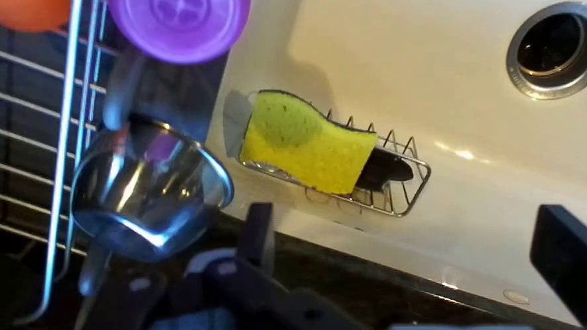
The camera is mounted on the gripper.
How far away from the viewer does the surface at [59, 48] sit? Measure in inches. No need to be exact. Approximately 13 in.
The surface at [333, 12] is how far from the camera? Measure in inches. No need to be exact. Roughly 21 in.
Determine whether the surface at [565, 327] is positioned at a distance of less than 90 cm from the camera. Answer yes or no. yes
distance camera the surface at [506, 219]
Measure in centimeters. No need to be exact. Maybe 57 cm.
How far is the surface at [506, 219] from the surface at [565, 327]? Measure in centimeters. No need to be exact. About 13 cm apart.
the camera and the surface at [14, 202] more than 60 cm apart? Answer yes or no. no
